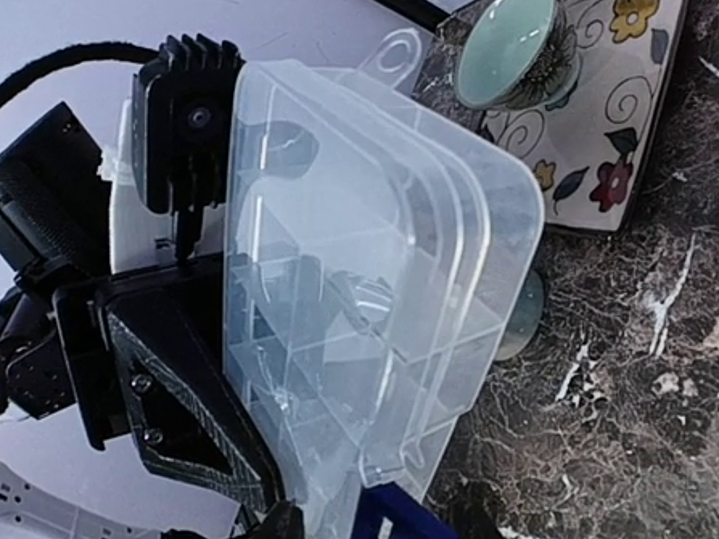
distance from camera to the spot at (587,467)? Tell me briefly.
The depth is 0.278 metres.
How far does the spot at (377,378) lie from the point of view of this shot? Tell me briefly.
0.082 metres or so.
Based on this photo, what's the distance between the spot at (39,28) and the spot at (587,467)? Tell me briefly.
The distance is about 0.743 metres.
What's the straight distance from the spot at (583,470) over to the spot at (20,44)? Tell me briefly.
0.744 metres or so.
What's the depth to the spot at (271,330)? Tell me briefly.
Around 0.115 metres.
